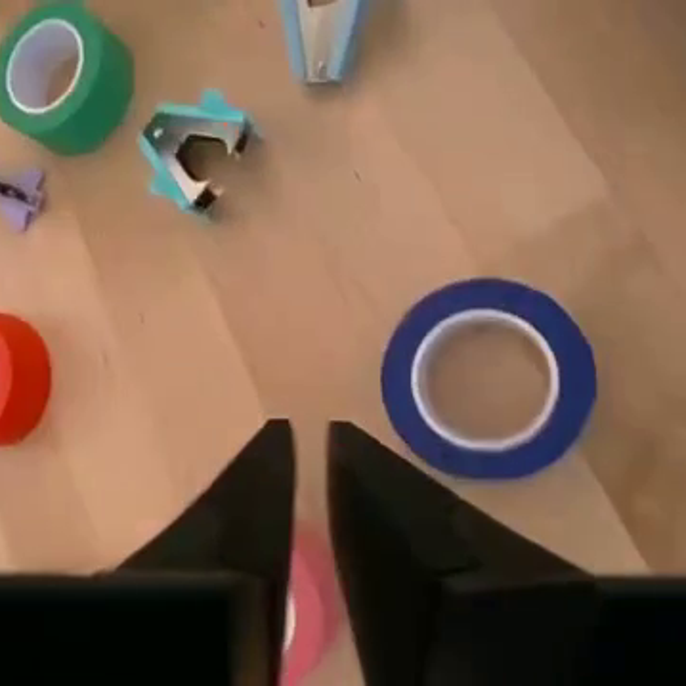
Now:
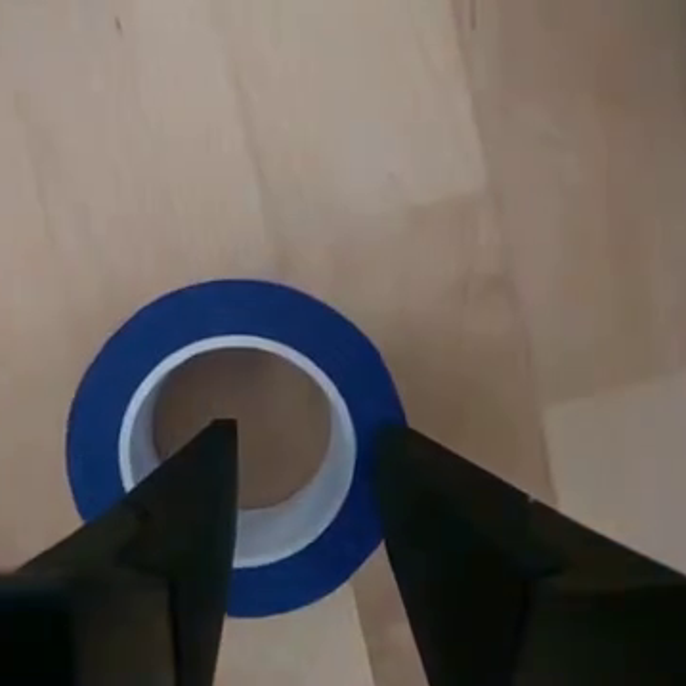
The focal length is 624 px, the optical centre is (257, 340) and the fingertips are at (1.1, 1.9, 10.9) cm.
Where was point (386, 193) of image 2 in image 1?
[541, 215]
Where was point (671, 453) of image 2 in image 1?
out of view
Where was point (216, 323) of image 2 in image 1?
[451, 309]
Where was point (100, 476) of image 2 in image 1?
[406, 414]
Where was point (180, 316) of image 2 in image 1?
[428, 311]
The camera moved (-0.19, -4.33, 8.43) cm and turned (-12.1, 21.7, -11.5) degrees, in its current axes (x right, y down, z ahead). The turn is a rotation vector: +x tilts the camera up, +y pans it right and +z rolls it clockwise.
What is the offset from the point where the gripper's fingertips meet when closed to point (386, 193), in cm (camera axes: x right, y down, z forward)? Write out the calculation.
Match in image 1: (541, 215)
Lens distortion: small
Without the rotation = (541, 215) rotated by (12.1, -21.7, 11.5) degrees = (327, 125)
Disparity in y = 125 - 193 = -68 px
Pixels from centre = 125 - 340 = -215 px
Depth = (focal length * move down - pixels from centre * move ahead) / disparity = (624 * (-4.33) - (-215) * 8.43) / (-68) = (-2701.92 - (-1812.45)) / (-68) = -889.47 / (-68) = 13.1 cm
Right of the camera = (x - centre x) * depth / focal length = (386 - 257) * 13.1 / 624 = 2.7 cm
Down from the camera = (y - centre y) * depth / focal length = (193 - 340) * 13.1 / 624 = -3.1 cm
Offset = (right, down, depth) - fingertips = (2.7, -3.1, 13.1) - (1.1, 1.9, 10.9) = (1.6, -5.0, 2.2) cm
If I closed now, would that point be between the fingertips? no
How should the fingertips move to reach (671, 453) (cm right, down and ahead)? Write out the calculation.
Match in image 1: out of view, so can't triangulate
Depth by eye: about 13.0 cm
Right of the camera: about 8.8 cm
Down from the camera: about 2.4 cm
Offset = (right, down, depth) - fingertips = (8.8, 2.4, 13.0) - (1.1, 1.9, 10.9) = (7.7, 0.5, 2.1) cm
If I closed now, would that point be between the fingertips? no
